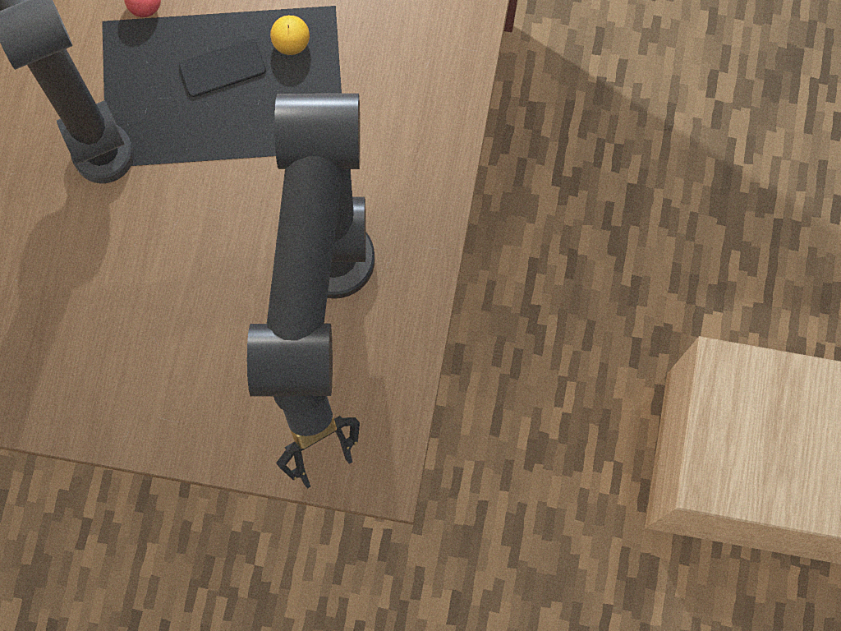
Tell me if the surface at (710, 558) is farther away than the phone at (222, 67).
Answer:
yep
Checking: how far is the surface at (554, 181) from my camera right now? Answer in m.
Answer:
3.5 m
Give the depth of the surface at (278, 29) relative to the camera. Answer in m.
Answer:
2.6 m
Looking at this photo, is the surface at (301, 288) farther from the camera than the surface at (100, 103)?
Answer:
nope
